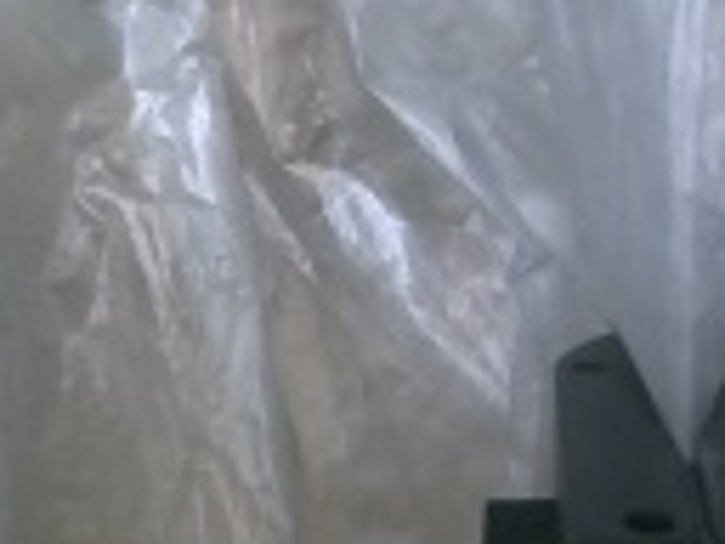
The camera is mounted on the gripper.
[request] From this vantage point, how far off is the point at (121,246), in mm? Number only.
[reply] 182
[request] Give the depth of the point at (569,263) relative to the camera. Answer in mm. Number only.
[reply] 160
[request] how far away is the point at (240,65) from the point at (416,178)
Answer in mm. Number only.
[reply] 31
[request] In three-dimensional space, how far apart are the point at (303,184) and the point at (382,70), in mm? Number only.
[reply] 19
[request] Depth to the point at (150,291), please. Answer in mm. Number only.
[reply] 181
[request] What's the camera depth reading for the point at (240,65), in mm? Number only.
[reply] 179
